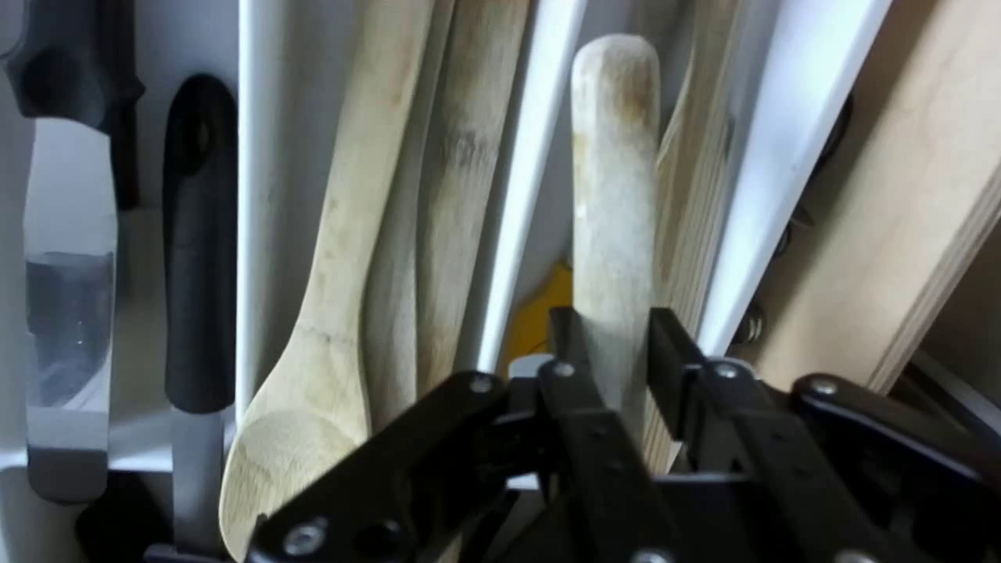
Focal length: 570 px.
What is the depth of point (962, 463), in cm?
9.6
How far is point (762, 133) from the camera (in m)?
0.206
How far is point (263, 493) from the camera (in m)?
0.230
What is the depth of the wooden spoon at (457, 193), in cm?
20.6
